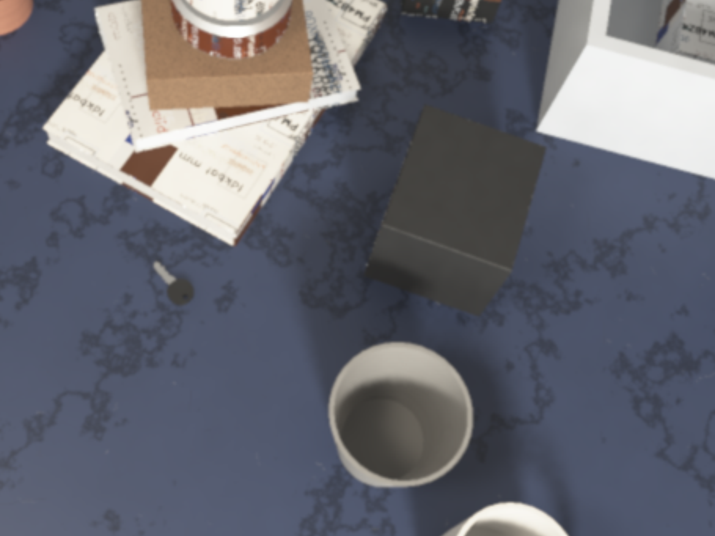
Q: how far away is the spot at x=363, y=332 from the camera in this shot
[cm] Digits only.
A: 71.6
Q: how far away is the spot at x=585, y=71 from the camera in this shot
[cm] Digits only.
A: 71.6
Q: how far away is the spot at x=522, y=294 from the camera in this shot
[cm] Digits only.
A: 74.3
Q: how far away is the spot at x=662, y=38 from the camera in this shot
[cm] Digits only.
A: 82.2
